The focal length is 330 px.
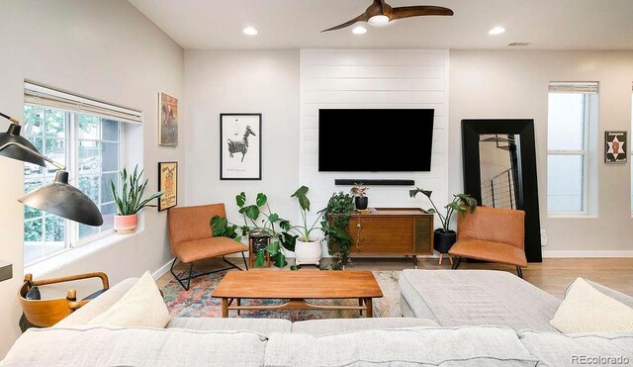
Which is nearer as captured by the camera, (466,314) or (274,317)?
(466,314)

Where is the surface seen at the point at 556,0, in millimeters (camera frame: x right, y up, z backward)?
(2143, 1635, -2947)

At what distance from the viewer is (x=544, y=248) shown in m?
4.36

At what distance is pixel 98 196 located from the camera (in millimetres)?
2928

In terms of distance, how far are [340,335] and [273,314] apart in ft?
6.07

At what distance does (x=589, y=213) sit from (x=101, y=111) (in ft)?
18.9

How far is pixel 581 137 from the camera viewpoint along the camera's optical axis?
4.45m

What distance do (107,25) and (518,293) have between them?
361 cm

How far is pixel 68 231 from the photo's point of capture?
256 cm

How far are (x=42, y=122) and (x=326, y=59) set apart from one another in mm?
3032

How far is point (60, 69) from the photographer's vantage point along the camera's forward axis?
2189mm

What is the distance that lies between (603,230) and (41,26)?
242 inches

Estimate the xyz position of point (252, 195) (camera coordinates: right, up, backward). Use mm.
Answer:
(-836, -155, -4320)

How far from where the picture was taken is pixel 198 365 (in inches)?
37.2

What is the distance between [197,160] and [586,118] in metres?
5.20

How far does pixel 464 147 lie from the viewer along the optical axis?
4.25 meters

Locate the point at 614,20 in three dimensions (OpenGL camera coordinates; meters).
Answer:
(3.04, 1.66, -3.36)

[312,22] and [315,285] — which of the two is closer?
[315,285]

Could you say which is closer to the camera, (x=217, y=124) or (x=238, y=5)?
(x=238, y=5)

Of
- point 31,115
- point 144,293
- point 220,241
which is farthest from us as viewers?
point 220,241

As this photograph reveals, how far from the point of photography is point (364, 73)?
4227mm

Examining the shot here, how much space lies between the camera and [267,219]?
4.31 metres

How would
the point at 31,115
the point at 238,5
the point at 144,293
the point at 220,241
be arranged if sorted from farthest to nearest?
the point at 220,241, the point at 238,5, the point at 31,115, the point at 144,293
